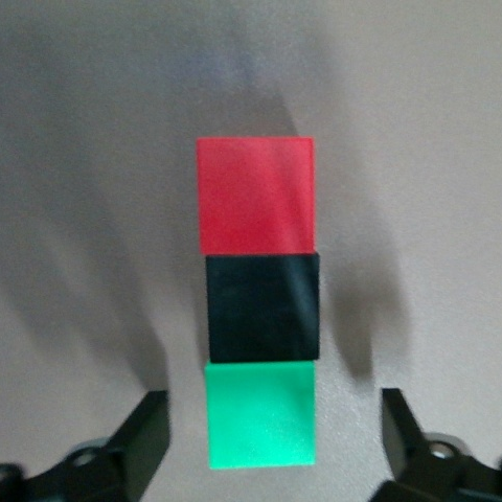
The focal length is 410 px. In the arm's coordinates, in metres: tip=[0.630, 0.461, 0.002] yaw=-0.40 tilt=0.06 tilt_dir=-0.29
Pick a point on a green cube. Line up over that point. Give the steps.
Green cube: at (263, 415)
Where the gripper would land: (275, 399)
Error right in the image ≈ -0.004 m
Error up in the image ≈ 0.009 m, after correcting for the viewing angle (in raw pixels, the point is below the landing spot)
Image right, in the arm's axes = (cos(yaw), sin(yaw)) = (cos(-0.40), sin(-0.40)) = (0.921, -0.389)
Image up, in the arm's axes = (-sin(yaw), cos(yaw)) = (0.389, 0.921)
Move = error right × image right + error up × image up = -0.004 × (0.921, -0.389) + 0.009 × (0.389, 0.921) = (0.000, 0.010) m
Target = tip + move = (0.630, 0.461) + (0.000, 0.010) = (0.630, 0.471) m
Distance to move = √(0.000² + 0.010²) = 0.010 m
Lined up before moving (within 0.02 m)? 0.010 < 0.02, so yes
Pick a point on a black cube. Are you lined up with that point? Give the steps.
Black cube: at (263, 309)
Where the gripper would land: (275, 399)
Error right in the image ≈ -0.003 m
Error up in the image ≈ 0.045 m
Image right, in the arm's axes = (cos(yaw), sin(yaw)) = (cos(-0.40), sin(-0.40)) = (0.921, -0.389)
Image up, in the arm's axes = (-sin(yaw), cos(yaw)) = (0.389, 0.921)
Move = error right × image right + error up × image up = -0.003 × (0.921, -0.389) + 0.045 × (0.389, 0.921) = (0.015, 0.043) m
Target = tip + move = (0.630, 0.461) + (0.015, 0.043) = (0.645, 0.504) m
Distance to move = √(0.015² + 0.043²) = 0.046 m
Lined up (within 0.02 m)? 0.046 ≥ 0.02, so no
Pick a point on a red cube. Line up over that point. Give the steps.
Red cube: at (256, 195)
Where the gripper would land: (275, 399)
Error right in the image ≈ -0.004 m
Error up in the image ≈ 0.081 m
Image right, in the arm's axes = (cos(yaw), sin(yaw)) = (cos(-0.40), sin(-0.40)) = (0.921, -0.389)
Image up, in the arm's axes = (-sin(yaw), cos(yaw)) = (0.389, 0.921)
Move = error right × image right + error up × image up = -0.004 × (0.921, -0.389) + 0.081 × (0.389, 0.921) = (0.028, 0.076) m
Target = tip + move = (0.630, 0.461) + (0.028, 0.076) = (0.658, 0.537) m
Distance to move = √(0.028² + 0.076²) = 0.081 m
Lined up before moving (within 0.02 m)? 0.081 ≥ 0.02, so no
